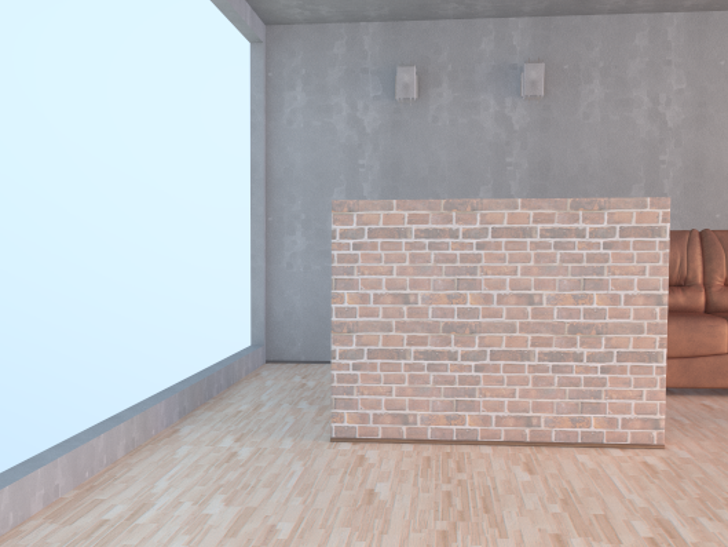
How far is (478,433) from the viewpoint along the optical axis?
5320 millimetres

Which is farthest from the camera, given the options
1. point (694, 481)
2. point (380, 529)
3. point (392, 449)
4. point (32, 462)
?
point (392, 449)

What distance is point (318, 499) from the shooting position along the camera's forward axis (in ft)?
13.5

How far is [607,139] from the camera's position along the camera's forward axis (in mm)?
8869

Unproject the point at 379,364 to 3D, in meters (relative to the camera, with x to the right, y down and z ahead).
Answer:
(0.06, 0.40, 5.34)

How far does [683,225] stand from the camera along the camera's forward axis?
8852mm

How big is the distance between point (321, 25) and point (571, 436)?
15.1 feet

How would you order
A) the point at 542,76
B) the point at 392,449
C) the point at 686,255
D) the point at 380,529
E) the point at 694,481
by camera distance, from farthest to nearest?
the point at 542,76 > the point at 686,255 > the point at 392,449 > the point at 694,481 > the point at 380,529

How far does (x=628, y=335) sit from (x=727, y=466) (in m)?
0.70

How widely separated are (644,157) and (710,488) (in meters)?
4.77

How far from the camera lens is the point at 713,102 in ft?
28.9

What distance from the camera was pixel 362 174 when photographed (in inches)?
354

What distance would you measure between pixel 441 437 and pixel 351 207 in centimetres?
107

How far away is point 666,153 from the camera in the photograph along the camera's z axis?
8.85m

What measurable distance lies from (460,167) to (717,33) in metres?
1.95

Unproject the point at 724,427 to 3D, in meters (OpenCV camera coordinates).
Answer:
(1.69, 0.73, 5.92)

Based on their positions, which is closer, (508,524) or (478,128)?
(508,524)

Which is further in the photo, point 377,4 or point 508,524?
point 377,4

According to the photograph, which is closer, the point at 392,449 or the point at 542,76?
the point at 392,449

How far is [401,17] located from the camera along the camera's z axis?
346 inches

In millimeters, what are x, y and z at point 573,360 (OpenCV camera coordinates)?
(884, 372, 5289)

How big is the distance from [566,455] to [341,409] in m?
0.97

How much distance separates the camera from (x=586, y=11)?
8736 mm
